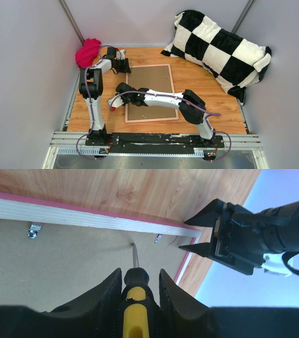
Q1. What is the depth value of the screwdriver located at [134, 319] in centimetres?
A1. 9

Q2. What is the depth value of point [188, 231] in centimetres?
A2. 35

Q3. What is the depth value of point [27, 213] in centimetres?
A3. 15

Q4. What is the depth value of point [218, 207] in centimetres?
A4. 29

Q5. What is the depth value of point [38, 279] in centimetres?
A5. 19

Q6. What is the depth value of point [181, 301] in centimetres?
A6. 8

Q7. How far is point [38, 279] located from the screwdriver located at [134, 319] in centimetres?
A7. 15

